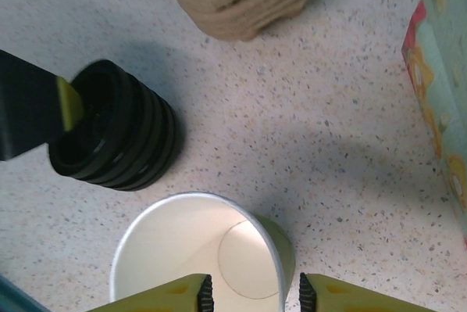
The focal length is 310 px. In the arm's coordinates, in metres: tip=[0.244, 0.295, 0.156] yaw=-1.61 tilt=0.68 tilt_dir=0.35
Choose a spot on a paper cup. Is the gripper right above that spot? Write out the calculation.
Paper cup: at (190, 234)
Where the gripper would land: (282, 271)
Error right in the image ≈ -0.071 m
Error up in the image ≈ 0.014 m
Image right, in the arm's axes = (cos(yaw), sin(yaw)) = (cos(-1.61), sin(-1.61)) = (-0.039, -0.999)
Image up, in the arm's axes = (-sin(yaw), cos(yaw)) = (0.999, -0.039)
Move = error right · image right + error up · image up = -0.071 · (-0.039, -0.999) + 0.014 · (0.999, -0.039) = (0.017, 0.070) m
New position = tip + move = (0.244, 0.295) + (0.017, 0.070) = (0.261, 0.365) m
Distance to move = √(0.017² + 0.070²) = 0.072 m
Lined up (within 0.02 m)? 0.072 ≥ 0.02, so no
